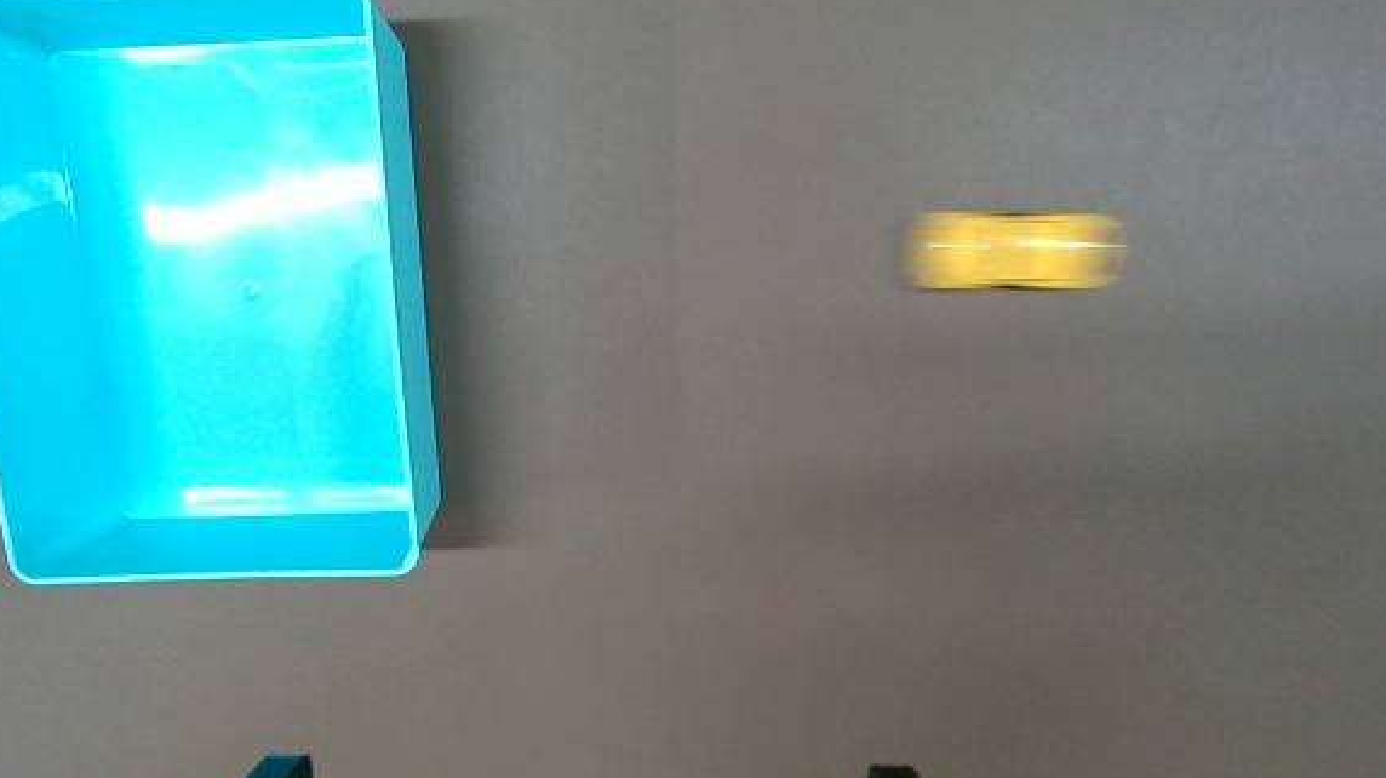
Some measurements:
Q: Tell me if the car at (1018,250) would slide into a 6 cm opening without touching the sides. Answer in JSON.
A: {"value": true}
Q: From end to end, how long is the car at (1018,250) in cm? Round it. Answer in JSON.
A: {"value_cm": 14}
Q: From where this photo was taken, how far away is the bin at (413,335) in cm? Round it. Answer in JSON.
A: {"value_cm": 57}
